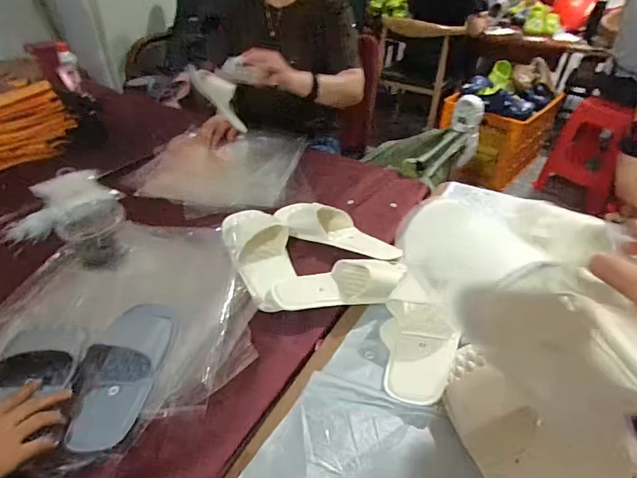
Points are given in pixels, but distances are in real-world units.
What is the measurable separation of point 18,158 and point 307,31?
0.85m

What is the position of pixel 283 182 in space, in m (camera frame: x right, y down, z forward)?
(-0.084, -0.137, 1.009)

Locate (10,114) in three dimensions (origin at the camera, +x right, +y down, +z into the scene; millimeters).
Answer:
(-758, -306, 1018)

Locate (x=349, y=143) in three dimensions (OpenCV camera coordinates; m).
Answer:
(0.127, -0.395, 1.717)

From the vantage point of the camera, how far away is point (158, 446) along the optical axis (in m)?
0.51

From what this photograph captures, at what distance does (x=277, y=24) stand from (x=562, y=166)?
172.9cm

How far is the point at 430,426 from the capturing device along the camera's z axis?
539mm

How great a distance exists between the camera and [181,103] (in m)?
2.06

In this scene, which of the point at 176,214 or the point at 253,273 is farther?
the point at 176,214

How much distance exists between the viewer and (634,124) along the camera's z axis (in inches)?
38.47

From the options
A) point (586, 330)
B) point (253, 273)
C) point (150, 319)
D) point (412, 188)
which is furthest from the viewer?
point (412, 188)

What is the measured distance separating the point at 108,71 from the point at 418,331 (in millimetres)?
2289

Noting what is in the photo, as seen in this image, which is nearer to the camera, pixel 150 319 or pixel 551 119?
pixel 150 319

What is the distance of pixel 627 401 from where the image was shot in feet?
1.20

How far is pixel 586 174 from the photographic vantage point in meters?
2.09

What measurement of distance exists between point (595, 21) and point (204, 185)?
2367mm

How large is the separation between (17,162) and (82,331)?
641 millimetres

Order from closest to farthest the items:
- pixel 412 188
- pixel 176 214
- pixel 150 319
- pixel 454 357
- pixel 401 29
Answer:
pixel 454 357 < pixel 150 319 < pixel 176 214 < pixel 412 188 < pixel 401 29

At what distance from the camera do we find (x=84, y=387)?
552 mm

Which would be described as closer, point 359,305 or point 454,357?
point 454,357

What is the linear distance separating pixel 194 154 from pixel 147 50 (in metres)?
1.60

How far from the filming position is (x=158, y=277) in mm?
758

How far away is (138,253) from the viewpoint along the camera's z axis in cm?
78.7
